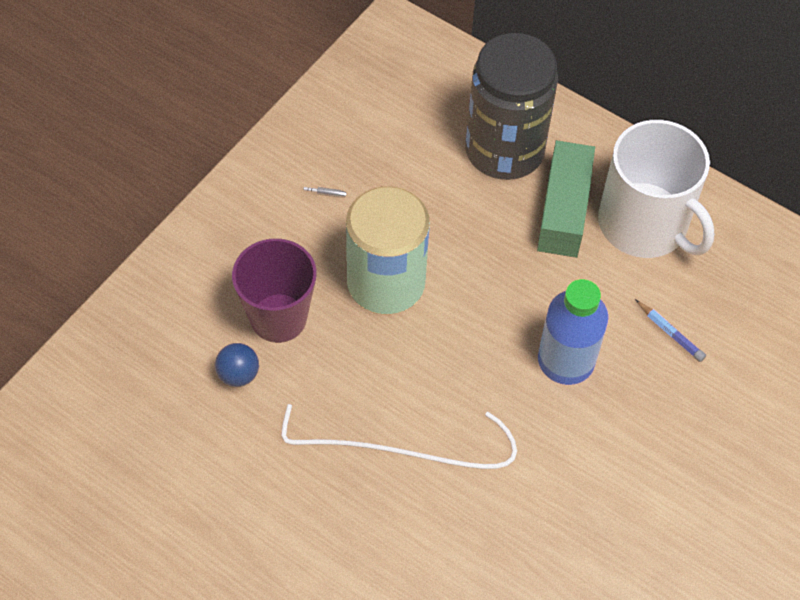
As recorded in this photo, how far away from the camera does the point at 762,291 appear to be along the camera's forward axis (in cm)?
137.7

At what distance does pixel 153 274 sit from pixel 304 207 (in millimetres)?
161

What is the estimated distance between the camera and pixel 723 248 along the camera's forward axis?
140.1 centimetres

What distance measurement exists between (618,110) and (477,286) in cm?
54.8

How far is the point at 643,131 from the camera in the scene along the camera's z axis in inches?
53.46

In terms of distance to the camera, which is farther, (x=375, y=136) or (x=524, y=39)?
(x=375, y=136)

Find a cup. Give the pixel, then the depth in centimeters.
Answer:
(275,285), 134.8 centimeters

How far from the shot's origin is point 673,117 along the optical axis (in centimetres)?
177.5

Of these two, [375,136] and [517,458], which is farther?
[375,136]

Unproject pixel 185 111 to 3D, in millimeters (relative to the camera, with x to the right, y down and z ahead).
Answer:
(-368, -324, 2490)

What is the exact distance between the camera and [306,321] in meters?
1.340

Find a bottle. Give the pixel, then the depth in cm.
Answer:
[573, 333], 124.8 cm

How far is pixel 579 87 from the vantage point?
6.045ft

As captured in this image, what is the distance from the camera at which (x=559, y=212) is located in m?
1.367

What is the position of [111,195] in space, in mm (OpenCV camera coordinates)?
(-477, -173, 2398)

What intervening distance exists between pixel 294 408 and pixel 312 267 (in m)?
0.128

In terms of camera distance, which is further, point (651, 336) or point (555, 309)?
point (651, 336)

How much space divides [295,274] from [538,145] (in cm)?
27.1

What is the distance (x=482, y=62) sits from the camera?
1336 millimetres
